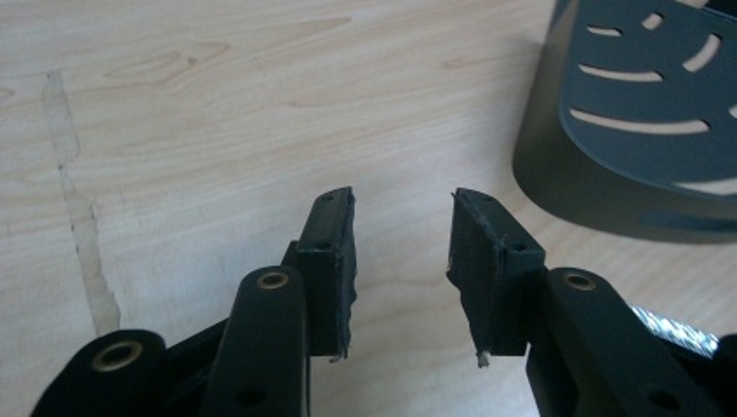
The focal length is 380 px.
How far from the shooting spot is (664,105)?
221 mm

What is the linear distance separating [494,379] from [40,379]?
0.158 m

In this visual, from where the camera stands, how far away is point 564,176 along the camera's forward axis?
0.528 ft

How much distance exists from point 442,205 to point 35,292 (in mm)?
163

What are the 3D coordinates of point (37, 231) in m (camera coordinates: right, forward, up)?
(-0.130, 0.147, -0.009)

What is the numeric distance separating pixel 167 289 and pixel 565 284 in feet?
0.444

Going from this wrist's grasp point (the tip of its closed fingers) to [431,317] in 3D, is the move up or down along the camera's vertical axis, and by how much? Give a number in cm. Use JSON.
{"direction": "down", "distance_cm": 4.1}

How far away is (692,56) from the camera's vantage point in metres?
0.246

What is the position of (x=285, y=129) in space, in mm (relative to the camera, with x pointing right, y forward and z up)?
(-40, 182, 38)

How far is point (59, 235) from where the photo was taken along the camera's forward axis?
14.7 cm

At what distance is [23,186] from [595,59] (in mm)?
304

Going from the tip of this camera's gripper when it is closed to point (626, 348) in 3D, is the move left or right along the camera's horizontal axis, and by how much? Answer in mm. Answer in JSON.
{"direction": "right", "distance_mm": 29}

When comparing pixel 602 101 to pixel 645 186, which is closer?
pixel 645 186

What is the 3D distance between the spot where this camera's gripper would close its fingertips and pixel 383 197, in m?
0.061

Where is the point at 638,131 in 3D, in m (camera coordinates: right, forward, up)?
(0.151, 0.209, 0.043)

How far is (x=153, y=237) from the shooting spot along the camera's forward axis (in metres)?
0.151

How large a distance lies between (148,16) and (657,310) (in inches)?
11.50

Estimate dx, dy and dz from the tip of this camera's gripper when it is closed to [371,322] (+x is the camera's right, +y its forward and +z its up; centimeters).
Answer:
(-0.9, 3.5, -4.2)

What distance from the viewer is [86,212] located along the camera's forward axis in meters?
0.152

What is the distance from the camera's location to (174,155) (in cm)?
16.9

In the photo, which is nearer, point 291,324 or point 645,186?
point 291,324

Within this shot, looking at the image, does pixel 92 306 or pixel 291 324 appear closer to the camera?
pixel 291 324

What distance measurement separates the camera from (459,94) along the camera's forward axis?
0.677 ft

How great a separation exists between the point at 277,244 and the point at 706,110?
25.9cm

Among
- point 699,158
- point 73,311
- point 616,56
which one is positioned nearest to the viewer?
point 73,311

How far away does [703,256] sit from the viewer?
0.583 feet

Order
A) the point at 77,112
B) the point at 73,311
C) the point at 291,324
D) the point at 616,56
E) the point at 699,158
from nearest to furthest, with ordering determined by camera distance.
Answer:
the point at 291,324 < the point at 73,311 < the point at 77,112 < the point at 699,158 < the point at 616,56
